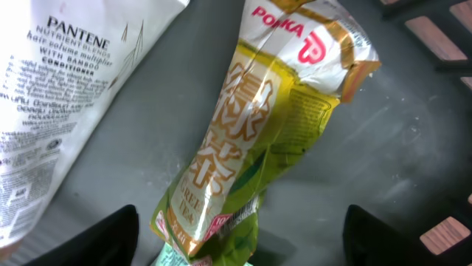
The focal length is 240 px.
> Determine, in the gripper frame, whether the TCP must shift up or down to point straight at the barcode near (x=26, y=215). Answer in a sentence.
In the end effector's frame, the vertical direction toward the barcode near (x=26, y=215) is down.
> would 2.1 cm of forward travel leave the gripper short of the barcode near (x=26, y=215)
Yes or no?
yes
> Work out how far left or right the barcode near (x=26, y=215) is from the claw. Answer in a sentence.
In the left-right direction, the barcode near (x=26, y=215) is displaced from the claw by 12.5 cm to the left.
